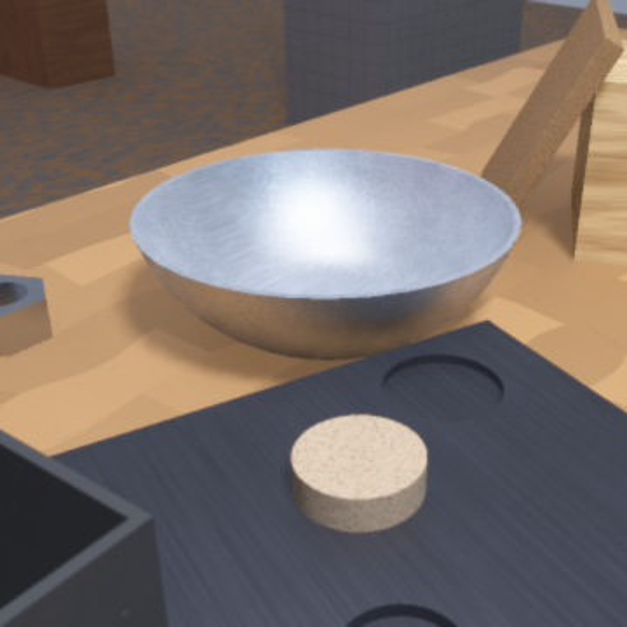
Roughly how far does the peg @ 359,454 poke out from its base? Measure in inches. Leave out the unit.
0.5

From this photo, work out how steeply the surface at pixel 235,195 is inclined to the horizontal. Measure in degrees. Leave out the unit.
61

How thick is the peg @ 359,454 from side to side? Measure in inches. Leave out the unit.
1.6

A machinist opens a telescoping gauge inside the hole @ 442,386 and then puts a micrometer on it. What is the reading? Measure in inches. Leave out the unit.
1.7

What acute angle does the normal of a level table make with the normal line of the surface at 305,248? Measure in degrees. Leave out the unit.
38

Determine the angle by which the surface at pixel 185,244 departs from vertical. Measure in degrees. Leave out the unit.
36

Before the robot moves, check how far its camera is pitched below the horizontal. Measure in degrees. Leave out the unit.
29

